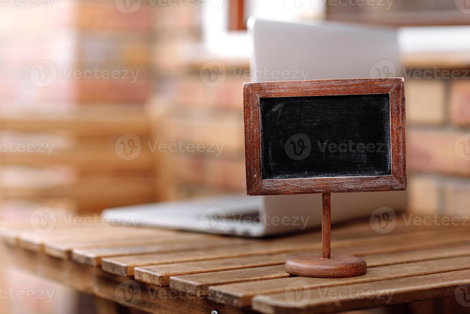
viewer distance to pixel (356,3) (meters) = 1.293
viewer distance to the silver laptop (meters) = 0.968
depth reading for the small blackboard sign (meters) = 0.830
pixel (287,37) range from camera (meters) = 0.971
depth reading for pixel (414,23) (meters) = 1.225
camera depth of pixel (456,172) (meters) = 1.185
